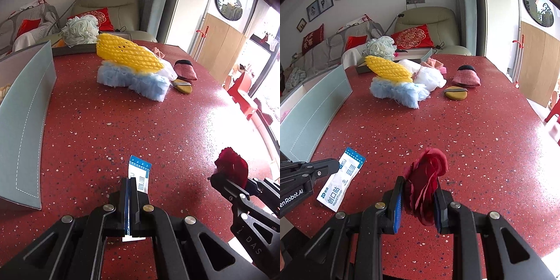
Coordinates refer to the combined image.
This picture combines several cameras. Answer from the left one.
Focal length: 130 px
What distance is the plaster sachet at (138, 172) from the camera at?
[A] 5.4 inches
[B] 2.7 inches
A
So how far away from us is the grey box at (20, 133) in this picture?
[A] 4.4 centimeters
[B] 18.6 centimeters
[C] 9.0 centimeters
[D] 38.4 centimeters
C
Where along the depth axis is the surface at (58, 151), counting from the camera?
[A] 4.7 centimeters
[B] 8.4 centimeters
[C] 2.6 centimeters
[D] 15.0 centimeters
D
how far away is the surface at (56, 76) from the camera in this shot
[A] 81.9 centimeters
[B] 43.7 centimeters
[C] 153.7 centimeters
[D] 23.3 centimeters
D
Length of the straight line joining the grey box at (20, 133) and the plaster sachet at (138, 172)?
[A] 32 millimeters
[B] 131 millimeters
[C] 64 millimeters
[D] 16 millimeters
B
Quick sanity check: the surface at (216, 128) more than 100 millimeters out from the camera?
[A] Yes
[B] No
A
